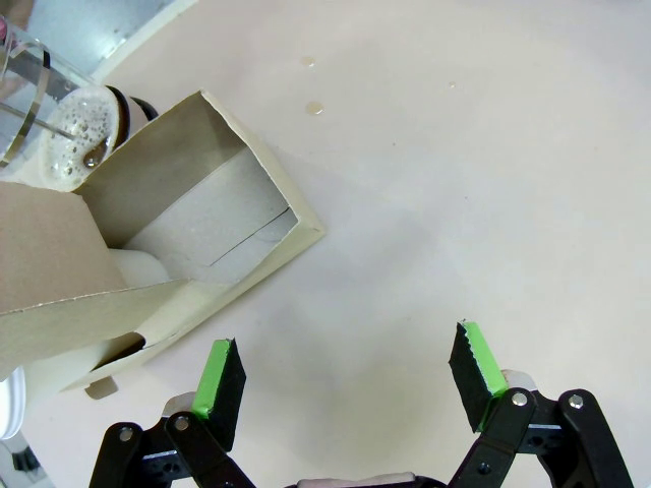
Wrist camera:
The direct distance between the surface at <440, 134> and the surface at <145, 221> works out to 22.0 cm.
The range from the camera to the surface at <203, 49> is 26.6 cm.
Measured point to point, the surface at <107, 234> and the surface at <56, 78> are 11.6 cm apart.
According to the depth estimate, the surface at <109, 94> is 18.8 cm from the camera.
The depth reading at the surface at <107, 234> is 23.0 cm.
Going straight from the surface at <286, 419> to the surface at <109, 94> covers 24.5 cm.
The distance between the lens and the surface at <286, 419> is 23.8 cm.
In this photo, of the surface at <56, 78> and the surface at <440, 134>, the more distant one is the surface at <440, 134>.
